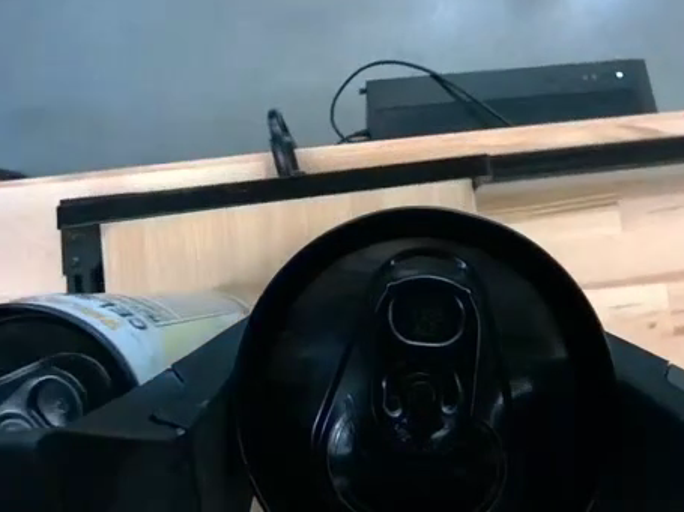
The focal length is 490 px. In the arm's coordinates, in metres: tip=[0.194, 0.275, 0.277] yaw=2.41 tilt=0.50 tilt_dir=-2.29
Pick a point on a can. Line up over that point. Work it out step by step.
Can: at (38, 356)
Spot straight below the gripper: (405, 330)
Error right in the picture ≈ -0.075 m
Error up in the picture ≈ -0.005 m
Picture right, in the arm's axes = (cos(yaw), sin(yaw)) = (cos(2.41), sin(2.41)) = (-0.744, 0.668)
Picture up, in the arm's axes = (-sin(yaw), cos(yaw)) = (-0.668, -0.744)
Move = error right × picture right + error up × picture up = -0.075 × (-0.744, 0.668) + (-0.005) × (-0.668, -0.744) = (0.059, -0.046) m
New position = tip + move = (0.194, 0.275) + (0.059, -0.046) = (0.253, 0.229) m
Length of the move = √(0.059² + (-0.046)²) = 0.075 m
Already lined up (within 0.02 m)? 0.075 ≥ 0.02, so no
